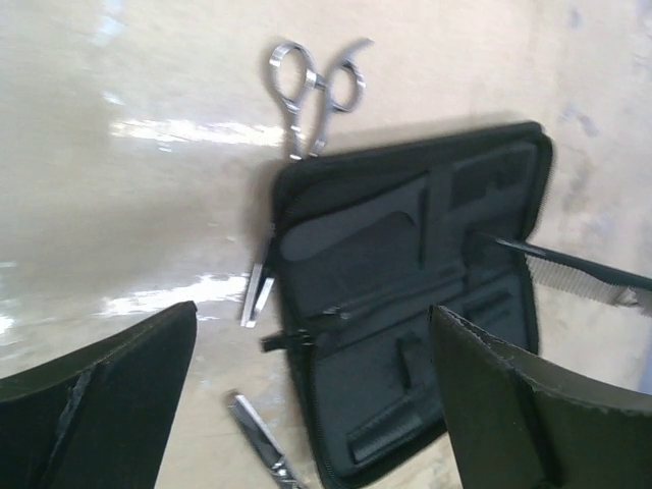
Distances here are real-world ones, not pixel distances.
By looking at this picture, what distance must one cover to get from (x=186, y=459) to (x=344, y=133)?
0.203 meters

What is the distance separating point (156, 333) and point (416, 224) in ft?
0.577

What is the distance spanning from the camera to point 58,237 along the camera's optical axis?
0.164 m

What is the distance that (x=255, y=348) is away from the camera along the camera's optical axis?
8.91 inches

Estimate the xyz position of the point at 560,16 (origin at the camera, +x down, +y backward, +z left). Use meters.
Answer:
(-0.178, -0.303, -0.176)

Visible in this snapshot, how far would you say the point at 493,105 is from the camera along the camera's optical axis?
0.285 metres

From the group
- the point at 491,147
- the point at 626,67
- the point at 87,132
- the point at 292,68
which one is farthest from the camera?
the point at 626,67

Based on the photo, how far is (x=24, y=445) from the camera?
0.065 metres

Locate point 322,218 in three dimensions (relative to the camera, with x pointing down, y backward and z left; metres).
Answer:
(-0.015, -0.206, 0.005)

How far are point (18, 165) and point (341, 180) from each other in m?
0.139

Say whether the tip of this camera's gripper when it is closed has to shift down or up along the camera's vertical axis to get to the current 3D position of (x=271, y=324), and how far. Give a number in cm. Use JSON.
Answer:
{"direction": "down", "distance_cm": 2.0}

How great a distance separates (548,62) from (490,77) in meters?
0.070

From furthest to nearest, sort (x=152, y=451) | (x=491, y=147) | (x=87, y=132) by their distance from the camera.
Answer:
(x=491, y=147) → (x=87, y=132) → (x=152, y=451)

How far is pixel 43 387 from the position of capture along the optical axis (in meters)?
0.074

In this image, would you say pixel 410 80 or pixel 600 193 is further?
pixel 600 193

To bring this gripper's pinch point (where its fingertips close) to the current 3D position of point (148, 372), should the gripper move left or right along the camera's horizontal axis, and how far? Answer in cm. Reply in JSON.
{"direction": "left", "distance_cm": 4.3}

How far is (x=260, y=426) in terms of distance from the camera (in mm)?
236

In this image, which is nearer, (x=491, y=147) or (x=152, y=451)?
(x=152, y=451)

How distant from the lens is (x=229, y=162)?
19.5 cm

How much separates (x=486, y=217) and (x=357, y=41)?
154 mm

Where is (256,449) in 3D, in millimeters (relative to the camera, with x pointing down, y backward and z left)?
(122, -237, 46)

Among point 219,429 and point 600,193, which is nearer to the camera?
point 219,429

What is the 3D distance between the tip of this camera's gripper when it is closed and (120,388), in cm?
6.9

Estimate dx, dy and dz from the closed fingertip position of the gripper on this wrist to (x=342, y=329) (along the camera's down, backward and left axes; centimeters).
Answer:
(2.6, -9.7, -1.4)

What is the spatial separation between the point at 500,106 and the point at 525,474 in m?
0.273

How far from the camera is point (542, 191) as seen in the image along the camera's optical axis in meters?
0.304

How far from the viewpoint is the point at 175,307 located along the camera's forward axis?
138mm
